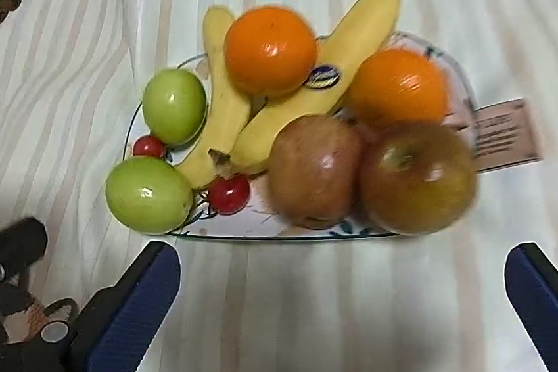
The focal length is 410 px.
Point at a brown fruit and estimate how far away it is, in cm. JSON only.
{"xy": [418, 183], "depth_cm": 19.0}
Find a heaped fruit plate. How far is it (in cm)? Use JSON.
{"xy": [257, 222], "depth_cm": 26.2}
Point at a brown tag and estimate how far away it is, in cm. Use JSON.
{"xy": [506, 142], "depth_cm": 24.8}
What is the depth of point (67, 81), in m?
0.334
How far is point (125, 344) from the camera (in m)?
0.075
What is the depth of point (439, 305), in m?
0.214
